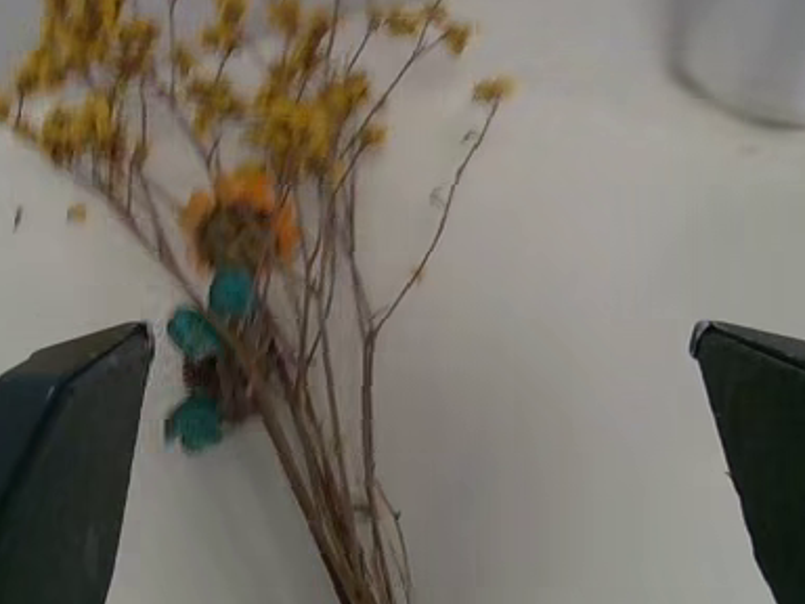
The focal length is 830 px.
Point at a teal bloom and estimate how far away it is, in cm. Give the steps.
Location: (196, 422)
Endpoints: (166, 438), (218, 411)
Apparent size = √((218 - 166)² + (438 - 411)²) = 59 px
Actual size ≈ 1.6 cm
Distance from the camera = focal length × actual size / apparent size = 830 × 1.6 / 59 = 22.5 cm
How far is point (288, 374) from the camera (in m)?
0.233
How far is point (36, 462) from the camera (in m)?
0.069
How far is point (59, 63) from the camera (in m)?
0.291
